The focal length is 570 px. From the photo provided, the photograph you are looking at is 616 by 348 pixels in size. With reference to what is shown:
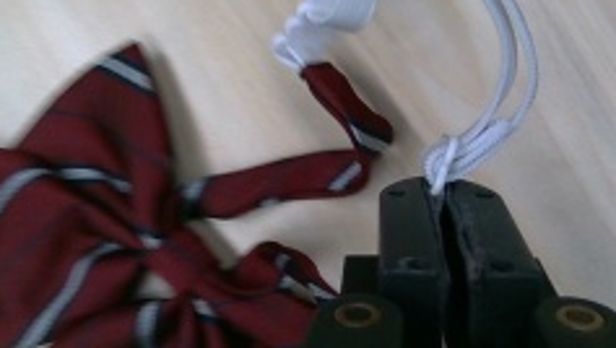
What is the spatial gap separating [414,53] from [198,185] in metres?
0.078

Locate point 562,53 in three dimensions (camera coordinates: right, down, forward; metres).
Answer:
(0.080, -0.038, 0.169)

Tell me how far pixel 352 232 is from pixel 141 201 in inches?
2.50

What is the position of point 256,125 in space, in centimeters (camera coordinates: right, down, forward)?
(-1.6, -1.5, 18.3)

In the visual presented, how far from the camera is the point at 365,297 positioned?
74 millimetres

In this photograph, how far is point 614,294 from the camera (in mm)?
165

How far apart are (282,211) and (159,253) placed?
0.038 m

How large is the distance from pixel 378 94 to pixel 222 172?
5.5 cm

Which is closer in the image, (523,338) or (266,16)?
(523,338)

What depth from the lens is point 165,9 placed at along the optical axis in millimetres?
188

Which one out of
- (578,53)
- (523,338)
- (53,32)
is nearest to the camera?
(523,338)

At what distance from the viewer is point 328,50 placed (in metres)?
0.180

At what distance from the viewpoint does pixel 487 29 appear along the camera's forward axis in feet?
0.568

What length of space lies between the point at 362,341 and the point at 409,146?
0.117m

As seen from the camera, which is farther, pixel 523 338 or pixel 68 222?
pixel 68 222

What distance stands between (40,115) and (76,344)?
0.071m

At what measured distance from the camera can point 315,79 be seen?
17.1 cm

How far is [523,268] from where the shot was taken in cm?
7.2

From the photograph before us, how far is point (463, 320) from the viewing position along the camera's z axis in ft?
0.247

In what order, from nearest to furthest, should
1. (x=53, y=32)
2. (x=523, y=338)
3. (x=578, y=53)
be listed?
(x=523, y=338)
(x=578, y=53)
(x=53, y=32)

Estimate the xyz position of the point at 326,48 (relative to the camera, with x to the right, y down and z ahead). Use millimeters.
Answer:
(6, -40, 180)

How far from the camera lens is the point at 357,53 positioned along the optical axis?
0.587 ft
